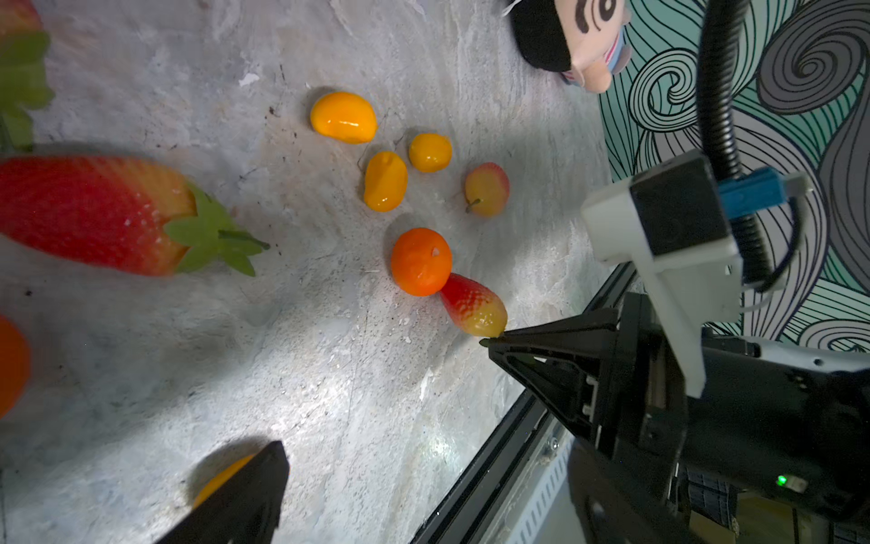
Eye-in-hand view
Which sideways nudge to the red-yellow fruit @ (x=488, y=188) is the risky one with the bigger leafy strawberry @ (x=94, y=215) nearby, left or right from the camera's view?
[a] right
[b] left
=> [b]
From the camera's angle, does the red-yellow fruit @ (x=488, y=188) head right if it's pushed at the bigger leafy strawberry @ (x=94, y=215)?
[a] no
[b] yes
=> [a]
Would the bigger leafy strawberry @ (x=94, y=215) take up less of the picture if it were relocated to the red-yellow fruit @ (x=488, y=188)'s position?
[a] no
[b] yes
=> [b]
If the red-yellow fruit @ (x=488, y=188) gets picked up only if it is not farther from the camera than the bigger leafy strawberry @ (x=94, y=215), does the red-yellow fruit @ (x=488, y=188) get picked up?
[a] no
[b] yes
=> [a]
